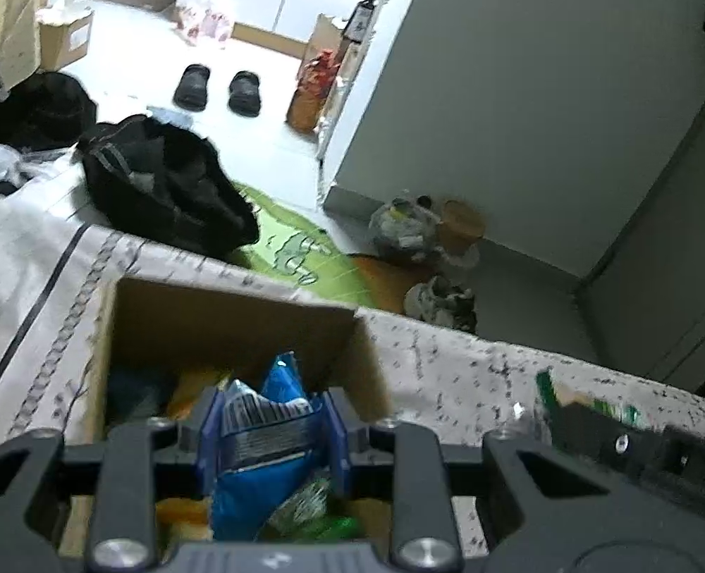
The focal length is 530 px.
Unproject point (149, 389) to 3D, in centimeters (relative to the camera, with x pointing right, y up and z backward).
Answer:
(-11.7, -6.1, -28.6)

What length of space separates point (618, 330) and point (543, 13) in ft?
2.96

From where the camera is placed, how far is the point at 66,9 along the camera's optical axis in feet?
4.62

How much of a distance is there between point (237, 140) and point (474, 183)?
2.305ft

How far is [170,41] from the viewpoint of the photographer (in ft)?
6.31

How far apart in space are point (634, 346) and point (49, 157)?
5.043 feet

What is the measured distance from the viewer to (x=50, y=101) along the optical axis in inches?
42.43

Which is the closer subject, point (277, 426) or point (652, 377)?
point (277, 426)

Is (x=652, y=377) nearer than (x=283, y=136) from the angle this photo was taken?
Yes

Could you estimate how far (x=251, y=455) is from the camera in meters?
0.13

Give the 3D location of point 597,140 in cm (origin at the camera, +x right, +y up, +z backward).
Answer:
(68.9, 39.1, -130.1)

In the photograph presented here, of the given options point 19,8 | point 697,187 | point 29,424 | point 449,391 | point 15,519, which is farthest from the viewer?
point 697,187

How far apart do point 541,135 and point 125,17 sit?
184.7cm

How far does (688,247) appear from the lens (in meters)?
1.22

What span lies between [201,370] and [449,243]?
1.11 metres

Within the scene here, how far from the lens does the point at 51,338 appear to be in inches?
12.30

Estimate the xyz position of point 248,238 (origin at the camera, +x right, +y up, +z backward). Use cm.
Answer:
(-21.9, 10.1, -109.1)

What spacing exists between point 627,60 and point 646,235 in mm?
516

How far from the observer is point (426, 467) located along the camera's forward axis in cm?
8.7

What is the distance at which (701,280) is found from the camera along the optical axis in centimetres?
115.0

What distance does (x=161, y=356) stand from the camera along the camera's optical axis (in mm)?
294

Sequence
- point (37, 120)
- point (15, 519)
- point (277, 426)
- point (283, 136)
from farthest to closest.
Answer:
point (283, 136), point (37, 120), point (277, 426), point (15, 519)
